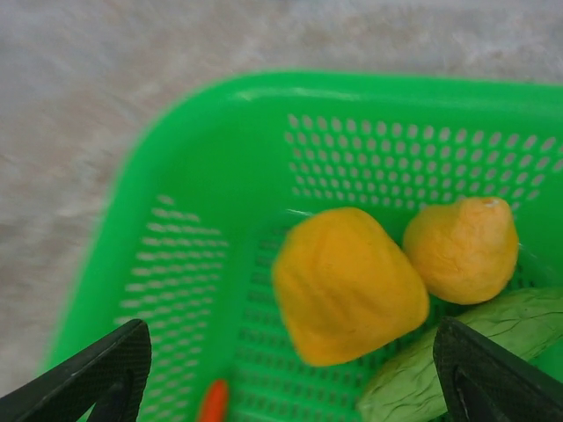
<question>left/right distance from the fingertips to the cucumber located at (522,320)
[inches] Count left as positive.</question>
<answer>-4.4</answer>
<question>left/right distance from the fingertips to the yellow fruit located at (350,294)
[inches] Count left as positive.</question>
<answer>-1.0</answer>
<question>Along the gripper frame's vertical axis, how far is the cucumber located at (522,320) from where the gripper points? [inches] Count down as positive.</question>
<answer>1.9</answer>
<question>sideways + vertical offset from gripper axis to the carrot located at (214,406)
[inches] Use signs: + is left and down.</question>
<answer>[1.6, 4.1]</answer>
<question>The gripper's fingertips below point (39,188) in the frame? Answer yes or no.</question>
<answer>Yes.</answer>
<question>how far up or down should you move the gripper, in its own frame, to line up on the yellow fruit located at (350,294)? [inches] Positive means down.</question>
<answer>0.9</answer>
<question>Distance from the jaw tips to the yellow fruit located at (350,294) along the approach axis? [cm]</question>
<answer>4.7</answer>
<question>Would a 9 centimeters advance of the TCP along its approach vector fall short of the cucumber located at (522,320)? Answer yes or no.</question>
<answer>No.</answer>
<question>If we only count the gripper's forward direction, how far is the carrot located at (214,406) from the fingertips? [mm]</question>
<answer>50</answer>
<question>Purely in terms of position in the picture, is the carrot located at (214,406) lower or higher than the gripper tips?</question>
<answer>Lower.</answer>
